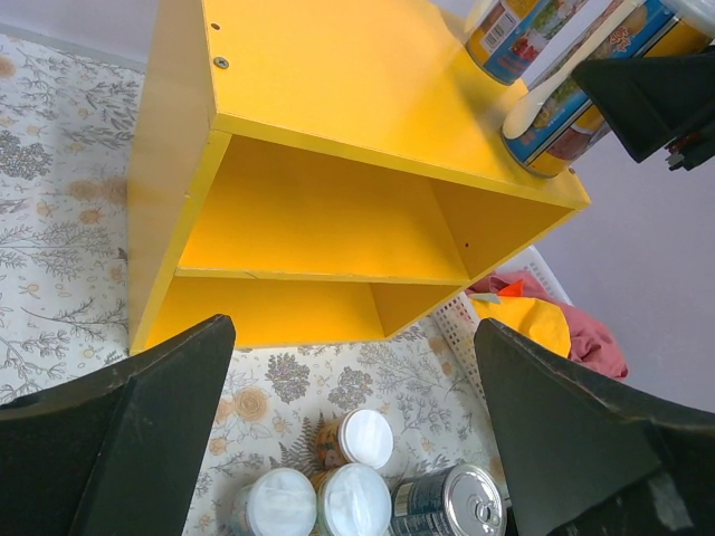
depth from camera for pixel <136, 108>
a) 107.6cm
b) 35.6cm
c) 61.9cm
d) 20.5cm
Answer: c)
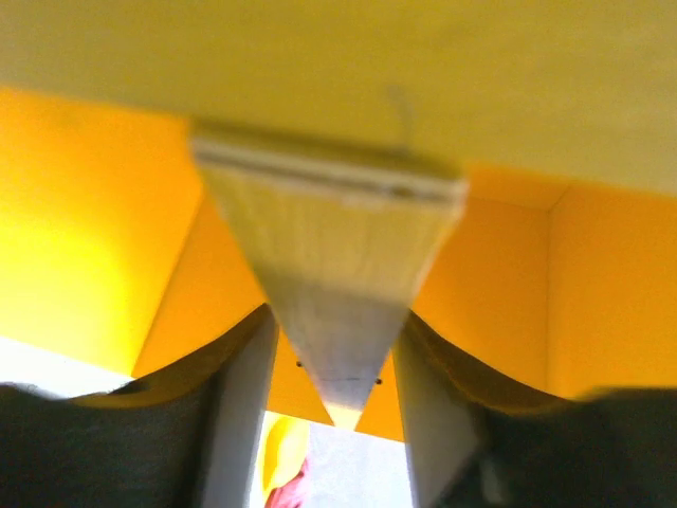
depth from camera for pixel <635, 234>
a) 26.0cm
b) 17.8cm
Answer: a)
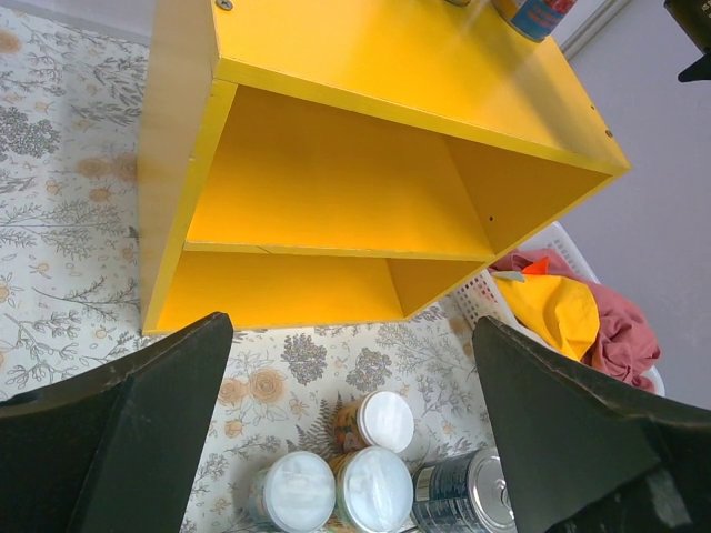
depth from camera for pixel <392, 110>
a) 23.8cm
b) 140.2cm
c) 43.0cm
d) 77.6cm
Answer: a)
